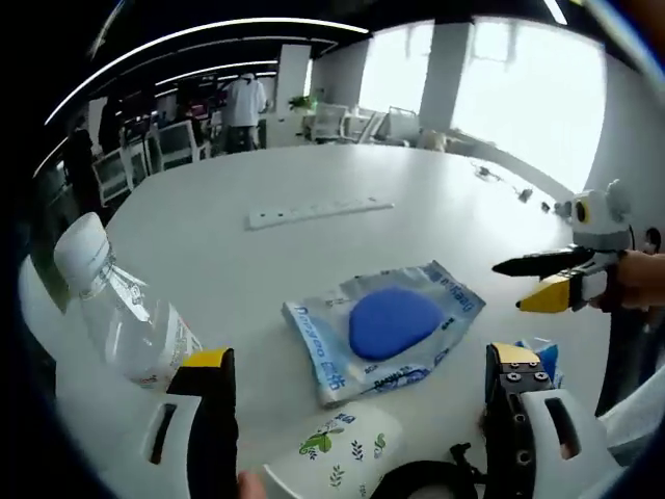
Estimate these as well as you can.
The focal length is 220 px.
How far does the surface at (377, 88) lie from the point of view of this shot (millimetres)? 3055 mm
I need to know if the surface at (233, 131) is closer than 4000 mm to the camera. yes
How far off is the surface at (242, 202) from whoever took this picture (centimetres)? 41 cm
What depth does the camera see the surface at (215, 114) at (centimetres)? 212 cm
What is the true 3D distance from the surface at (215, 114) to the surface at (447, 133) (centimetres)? 309 cm
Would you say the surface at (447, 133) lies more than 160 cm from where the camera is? yes
